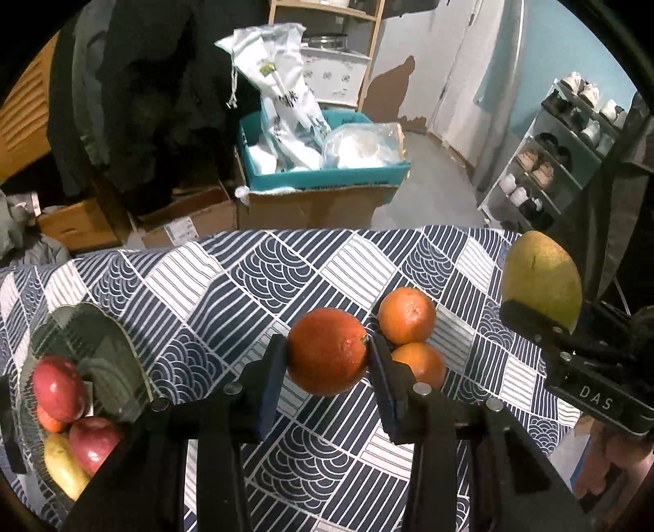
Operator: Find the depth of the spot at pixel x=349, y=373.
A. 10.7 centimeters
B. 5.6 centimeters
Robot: A
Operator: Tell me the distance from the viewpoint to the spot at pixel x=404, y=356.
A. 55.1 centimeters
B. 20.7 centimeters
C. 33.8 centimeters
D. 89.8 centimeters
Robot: B
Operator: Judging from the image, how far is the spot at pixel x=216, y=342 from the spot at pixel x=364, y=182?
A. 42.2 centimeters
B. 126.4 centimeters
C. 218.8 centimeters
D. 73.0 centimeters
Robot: A
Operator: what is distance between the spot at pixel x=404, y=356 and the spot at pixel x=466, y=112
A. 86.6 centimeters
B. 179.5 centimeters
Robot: B
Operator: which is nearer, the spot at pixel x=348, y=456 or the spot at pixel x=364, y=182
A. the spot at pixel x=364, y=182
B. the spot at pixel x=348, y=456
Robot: B
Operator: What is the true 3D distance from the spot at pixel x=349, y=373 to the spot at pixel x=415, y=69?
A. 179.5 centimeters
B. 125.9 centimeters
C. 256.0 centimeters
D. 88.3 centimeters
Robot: A
